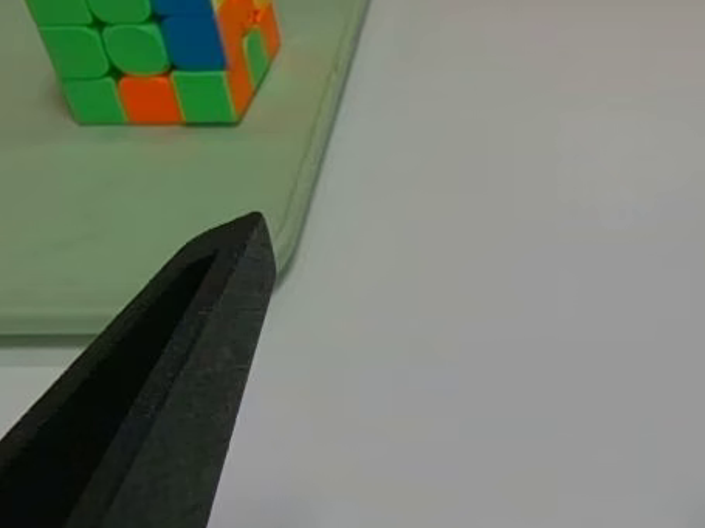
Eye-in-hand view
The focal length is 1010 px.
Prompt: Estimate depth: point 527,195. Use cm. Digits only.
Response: 29.9

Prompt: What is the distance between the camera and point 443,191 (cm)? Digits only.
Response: 30.6

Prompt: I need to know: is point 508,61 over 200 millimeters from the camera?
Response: yep

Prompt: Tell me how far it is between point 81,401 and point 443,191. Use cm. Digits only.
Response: 22.1

